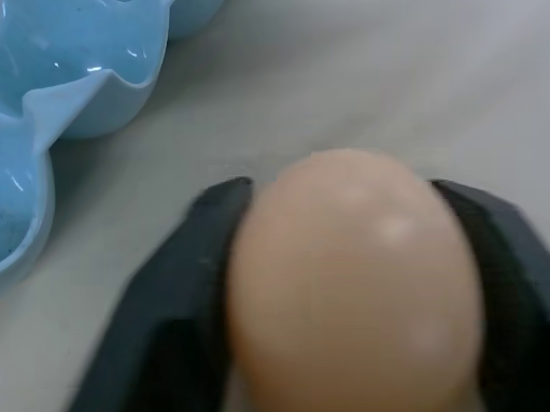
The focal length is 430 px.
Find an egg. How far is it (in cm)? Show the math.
Location: (371, 233)
Endpoints: (227, 286), (479, 286)
Apparent span = 479 - 227 = 252 px
Physical span ≈ 4.2 cm
Distance = focal length · physical span / apparent span = 430 · 4.2 / 252 = 7.2 cm
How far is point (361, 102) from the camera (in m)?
0.12
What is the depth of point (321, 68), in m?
0.13
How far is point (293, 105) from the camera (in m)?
0.12
